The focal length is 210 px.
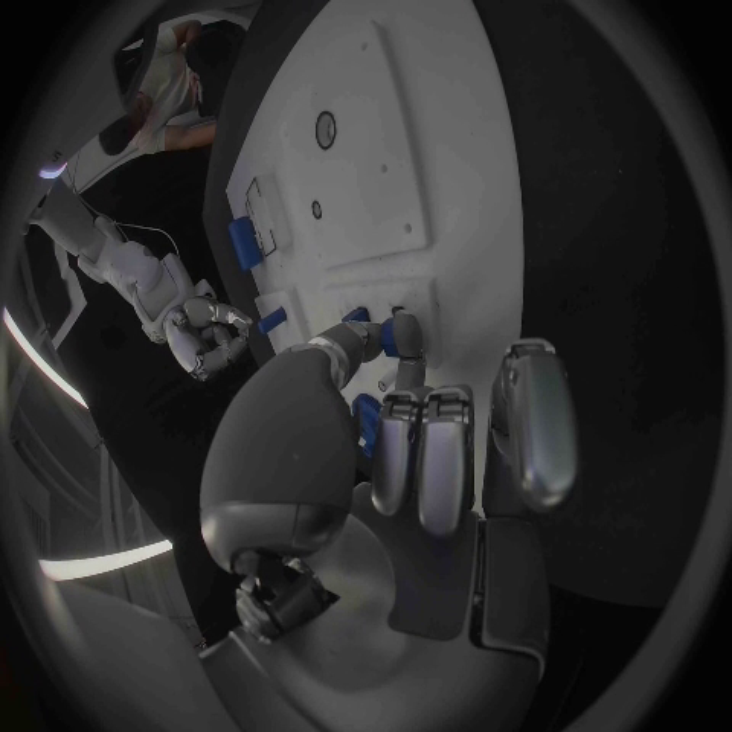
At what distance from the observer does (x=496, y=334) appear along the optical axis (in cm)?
10.9

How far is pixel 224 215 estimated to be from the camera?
346mm

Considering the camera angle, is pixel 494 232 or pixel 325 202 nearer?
pixel 494 232

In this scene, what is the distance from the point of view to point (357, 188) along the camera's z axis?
0.12m

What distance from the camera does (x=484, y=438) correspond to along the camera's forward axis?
148 millimetres

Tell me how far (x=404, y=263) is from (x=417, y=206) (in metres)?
0.04

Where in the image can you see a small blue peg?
[391,336]

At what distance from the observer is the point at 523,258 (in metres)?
0.08

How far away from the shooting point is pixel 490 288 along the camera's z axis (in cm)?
10.0

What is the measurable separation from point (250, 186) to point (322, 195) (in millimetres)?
118

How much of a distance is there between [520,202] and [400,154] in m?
0.06

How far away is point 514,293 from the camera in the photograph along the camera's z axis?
0.301ft

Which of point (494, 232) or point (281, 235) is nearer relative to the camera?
point (494, 232)

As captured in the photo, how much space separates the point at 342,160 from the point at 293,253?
0.396 ft

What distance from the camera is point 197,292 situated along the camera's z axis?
27.3 cm

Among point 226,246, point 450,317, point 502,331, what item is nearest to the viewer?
point 502,331

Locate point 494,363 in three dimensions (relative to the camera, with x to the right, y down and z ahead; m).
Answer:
(0.078, -0.002, 0.117)

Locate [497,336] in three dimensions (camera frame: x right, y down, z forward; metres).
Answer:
(0.076, -0.015, 0.108)
